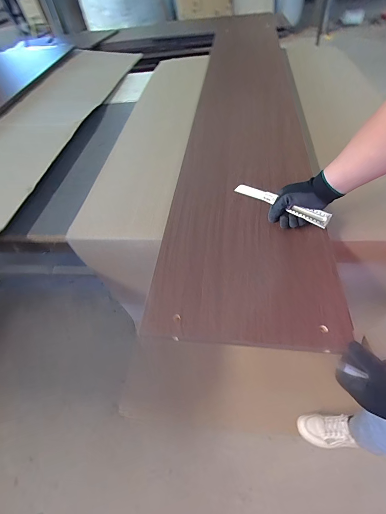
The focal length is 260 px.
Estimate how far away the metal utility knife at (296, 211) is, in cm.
57.3
